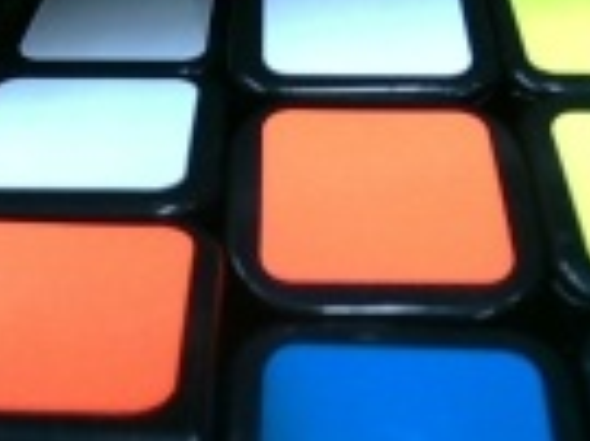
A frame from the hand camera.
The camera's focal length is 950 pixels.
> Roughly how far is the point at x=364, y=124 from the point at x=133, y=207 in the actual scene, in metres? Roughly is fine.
0.02 m
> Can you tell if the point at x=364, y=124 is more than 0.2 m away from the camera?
nope
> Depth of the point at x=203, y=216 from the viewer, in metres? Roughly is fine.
0.07 m
